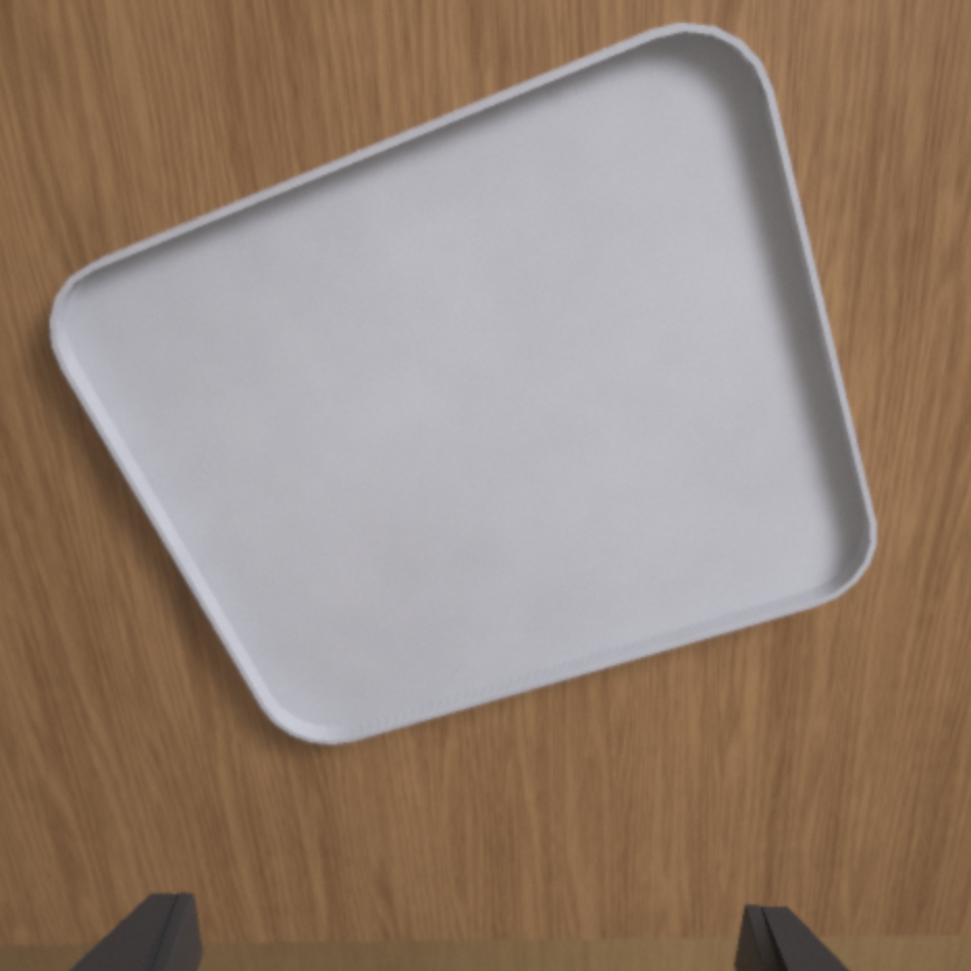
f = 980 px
- How far must the end effector move forward until its tips are level with the tray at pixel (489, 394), in m?
- 0.210 m
- What is the distance that the fingertips are from the spot at pixel (211, 718), in m?
- 0.277 m
- Am I to the right of the spot at pixel (294, 527), meaning I should slide left? Write 1 for yes and 0 for no.
- 1
- Given the wrist camera frame, should the end effector be moved up or down to point directly at the spot at pixel (483, 352)?
- Up
- Determine the left-right offset of the tray from the fingertips. Measure in m.
- Right: 0.003 m
